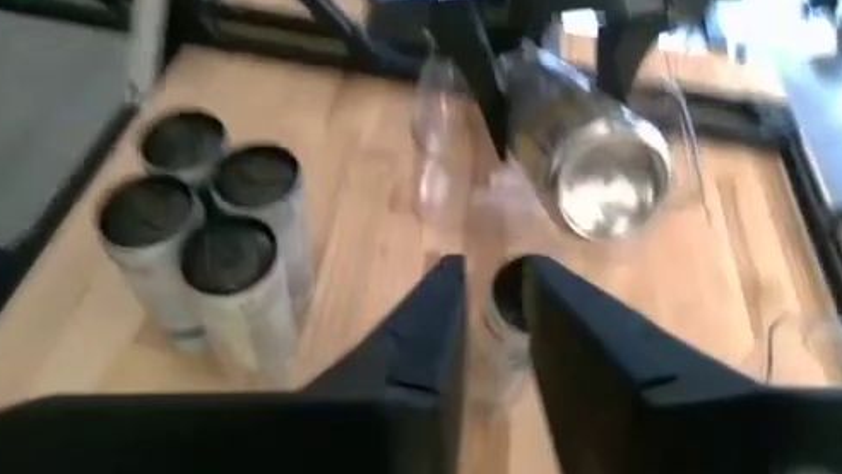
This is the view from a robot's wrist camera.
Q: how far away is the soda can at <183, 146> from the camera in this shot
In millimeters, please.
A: ~359 millimeters
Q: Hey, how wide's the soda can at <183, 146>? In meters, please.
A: ~0.054 meters
